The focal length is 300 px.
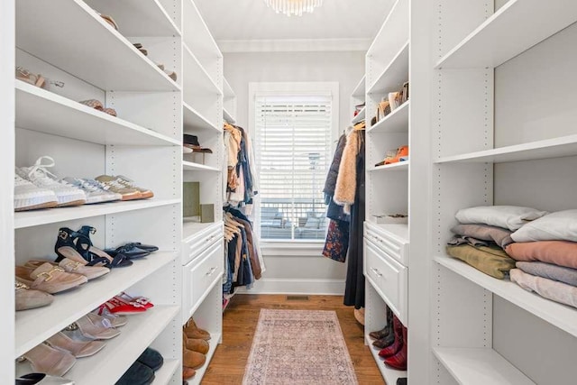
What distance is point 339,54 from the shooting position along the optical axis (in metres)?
3.17

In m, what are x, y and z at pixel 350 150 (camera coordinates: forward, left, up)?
(2.38, -0.48, 0.33)

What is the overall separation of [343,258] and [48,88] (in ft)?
7.47

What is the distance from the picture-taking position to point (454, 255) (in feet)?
4.22

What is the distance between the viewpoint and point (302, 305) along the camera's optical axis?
294 centimetres

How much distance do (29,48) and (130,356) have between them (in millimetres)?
1097

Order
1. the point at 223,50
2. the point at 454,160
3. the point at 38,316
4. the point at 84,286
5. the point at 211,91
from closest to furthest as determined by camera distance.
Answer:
the point at 38,316, the point at 84,286, the point at 454,160, the point at 211,91, the point at 223,50

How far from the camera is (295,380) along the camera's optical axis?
1805 millimetres

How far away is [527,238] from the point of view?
921mm

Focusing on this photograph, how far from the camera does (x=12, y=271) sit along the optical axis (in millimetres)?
554

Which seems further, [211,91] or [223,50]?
[223,50]

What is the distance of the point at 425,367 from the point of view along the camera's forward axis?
4.67 ft

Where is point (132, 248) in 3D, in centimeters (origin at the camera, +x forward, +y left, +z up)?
(137, 70, -25)

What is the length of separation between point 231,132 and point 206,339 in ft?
5.10

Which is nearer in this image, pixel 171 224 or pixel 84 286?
pixel 84 286

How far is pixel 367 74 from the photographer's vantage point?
231 centimetres

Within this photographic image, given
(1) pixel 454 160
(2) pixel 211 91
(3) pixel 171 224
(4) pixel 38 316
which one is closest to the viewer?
(4) pixel 38 316

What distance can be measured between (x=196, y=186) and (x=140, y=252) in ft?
2.93

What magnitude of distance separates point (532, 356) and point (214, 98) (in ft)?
7.30

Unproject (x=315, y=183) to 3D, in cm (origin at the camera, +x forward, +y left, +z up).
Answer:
(323, -29, 10)

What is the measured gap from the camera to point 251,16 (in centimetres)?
272

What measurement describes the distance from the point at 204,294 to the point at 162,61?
128cm

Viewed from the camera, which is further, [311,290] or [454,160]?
[311,290]
